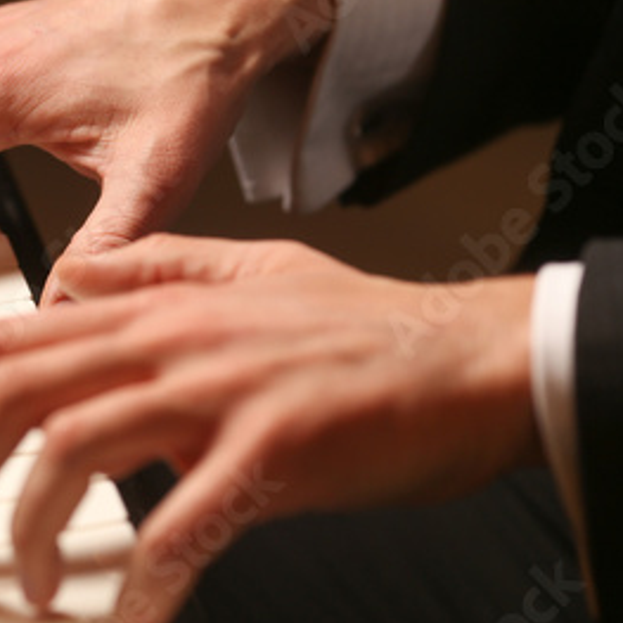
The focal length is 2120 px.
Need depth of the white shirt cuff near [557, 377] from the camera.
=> Its depth is about 505 mm.
